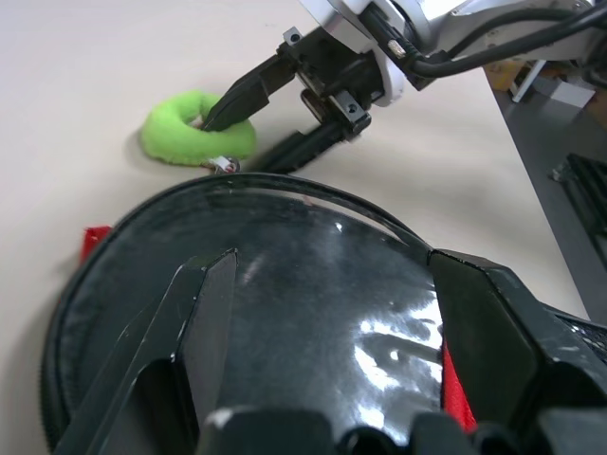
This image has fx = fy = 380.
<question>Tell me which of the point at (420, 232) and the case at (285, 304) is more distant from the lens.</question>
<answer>point at (420, 232)</answer>
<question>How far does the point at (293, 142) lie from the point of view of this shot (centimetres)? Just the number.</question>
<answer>24.5</answer>
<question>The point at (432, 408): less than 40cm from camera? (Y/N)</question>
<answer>Y</answer>
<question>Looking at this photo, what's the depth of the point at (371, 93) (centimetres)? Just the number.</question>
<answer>23.3</answer>
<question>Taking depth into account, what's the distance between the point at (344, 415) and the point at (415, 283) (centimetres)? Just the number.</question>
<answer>8.8</answer>
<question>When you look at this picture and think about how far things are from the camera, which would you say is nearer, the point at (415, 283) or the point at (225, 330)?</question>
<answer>point at (225, 330)</answer>
